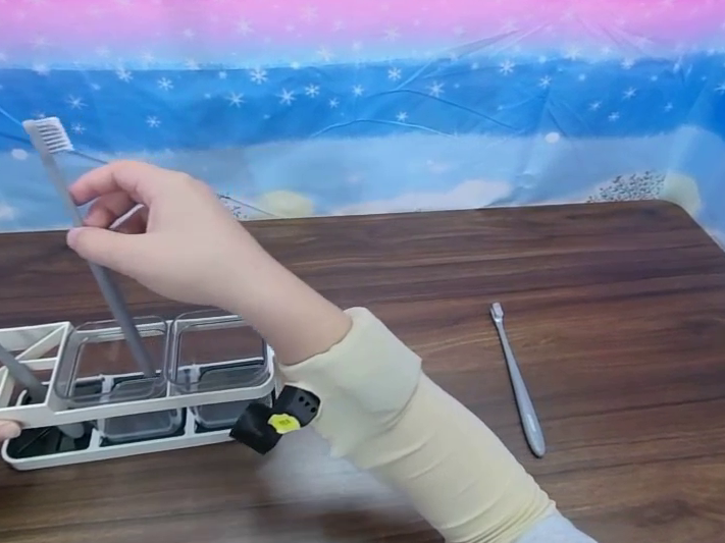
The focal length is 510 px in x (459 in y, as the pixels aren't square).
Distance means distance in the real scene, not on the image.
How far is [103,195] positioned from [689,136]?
2.490 ft

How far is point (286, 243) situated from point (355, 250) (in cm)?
8.7

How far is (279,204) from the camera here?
0.66 m

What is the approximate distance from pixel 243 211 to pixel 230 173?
6.4 cm

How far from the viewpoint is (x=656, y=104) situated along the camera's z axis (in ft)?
2.10

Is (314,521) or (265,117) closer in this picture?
(314,521)

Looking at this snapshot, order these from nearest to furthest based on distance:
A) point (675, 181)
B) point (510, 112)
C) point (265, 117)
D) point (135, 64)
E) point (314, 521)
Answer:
1. point (314, 521)
2. point (135, 64)
3. point (265, 117)
4. point (510, 112)
5. point (675, 181)

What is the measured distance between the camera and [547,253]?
65.8 cm

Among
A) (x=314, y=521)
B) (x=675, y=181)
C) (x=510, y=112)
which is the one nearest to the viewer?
(x=314, y=521)

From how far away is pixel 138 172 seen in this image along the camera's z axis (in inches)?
10.46

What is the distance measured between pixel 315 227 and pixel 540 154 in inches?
12.42

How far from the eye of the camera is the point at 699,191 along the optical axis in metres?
0.72

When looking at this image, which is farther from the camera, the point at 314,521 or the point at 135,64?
the point at 135,64

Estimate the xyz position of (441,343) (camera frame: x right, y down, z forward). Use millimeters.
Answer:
(84, 86, 549)

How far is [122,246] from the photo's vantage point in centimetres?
24.8

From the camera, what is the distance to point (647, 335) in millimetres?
571

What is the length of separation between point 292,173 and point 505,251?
0.29 metres

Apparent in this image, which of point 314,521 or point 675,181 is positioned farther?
point 675,181

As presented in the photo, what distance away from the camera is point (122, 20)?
474 millimetres

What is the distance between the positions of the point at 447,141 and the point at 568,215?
227 mm

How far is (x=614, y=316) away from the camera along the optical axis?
1.936 feet

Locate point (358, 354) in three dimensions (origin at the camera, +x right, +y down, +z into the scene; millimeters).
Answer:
(-2, 48, 267)

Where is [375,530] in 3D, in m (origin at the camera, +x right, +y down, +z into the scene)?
(0.010, 0.228, 0.409)
